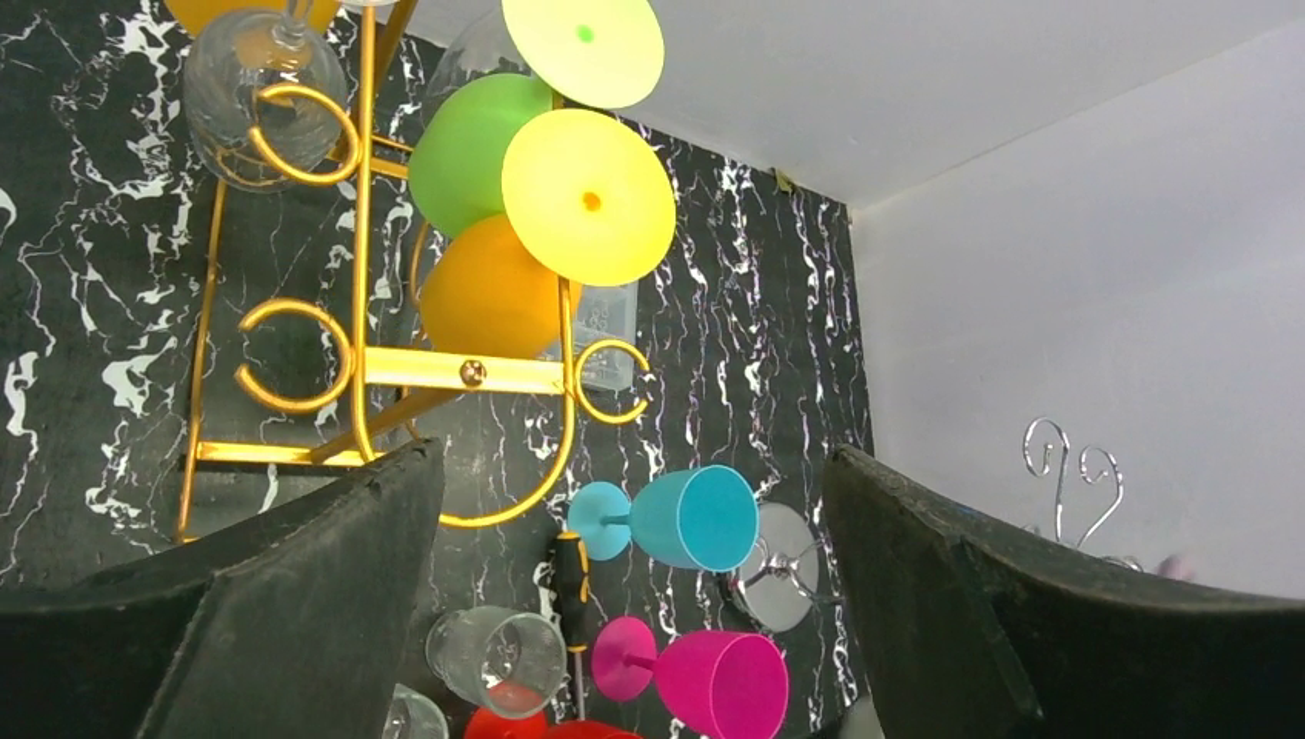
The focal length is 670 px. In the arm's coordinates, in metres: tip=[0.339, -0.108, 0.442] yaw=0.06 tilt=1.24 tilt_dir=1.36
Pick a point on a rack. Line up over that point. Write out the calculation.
Rack: at (362, 371)
Spot straight below the gripper: (270, 522)
Error right in the image: about -0.034 m (as if seen from straight overhead; perspective puts the point's pixel right of the landing spot)
Error up in the image: about 0.034 m
Image right, in the arm's axes = (cos(yaw), sin(yaw)) = (cos(0.06), sin(0.06)) = (0.998, 0.060)
Image up, in the arm's axes = (-sin(yaw), cos(yaw)) = (-0.060, 0.998)
Move = error right * image right + error up * image up = -0.034 * (0.998, 0.060) + 0.034 * (-0.060, 0.998) = (-0.036, 0.032) m
New position = tip + move = (0.339, -0.108) + (-0.036, 0.032) = (0.303, -0.076) m
Length of the move = sqrt((-0.036)^2 + 0.032^2) = 0.048 m
Lined up already (within 0.02 m)? 0.048 >= 0.02, so no
